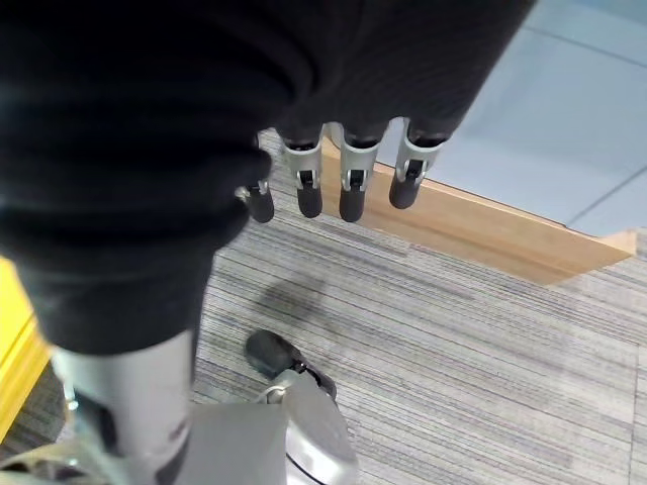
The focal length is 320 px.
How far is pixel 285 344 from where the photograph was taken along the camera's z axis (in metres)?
0.546

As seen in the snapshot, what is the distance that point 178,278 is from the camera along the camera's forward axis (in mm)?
66

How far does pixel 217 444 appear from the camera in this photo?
0.161m

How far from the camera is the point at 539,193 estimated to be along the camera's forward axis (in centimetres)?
36.6

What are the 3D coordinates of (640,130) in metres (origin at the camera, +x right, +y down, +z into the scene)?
(0.268, -0.102, 0.251)

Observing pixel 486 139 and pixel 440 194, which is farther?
pixel 440 194

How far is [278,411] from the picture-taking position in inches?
9.70

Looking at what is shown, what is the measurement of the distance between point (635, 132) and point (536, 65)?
102 millimetres

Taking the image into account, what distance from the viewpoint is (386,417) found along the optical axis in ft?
1.744

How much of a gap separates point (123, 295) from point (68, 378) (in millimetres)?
27

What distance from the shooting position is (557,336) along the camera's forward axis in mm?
583

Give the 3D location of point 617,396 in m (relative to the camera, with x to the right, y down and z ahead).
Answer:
(0.542, 0.244, 0.549)

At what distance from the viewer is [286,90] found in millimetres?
67

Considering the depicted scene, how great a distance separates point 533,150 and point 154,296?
14.86 inches

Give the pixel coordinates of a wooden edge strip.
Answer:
[485, 232]

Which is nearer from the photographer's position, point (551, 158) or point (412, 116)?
point (412, 116)

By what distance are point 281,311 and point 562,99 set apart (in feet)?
1.549
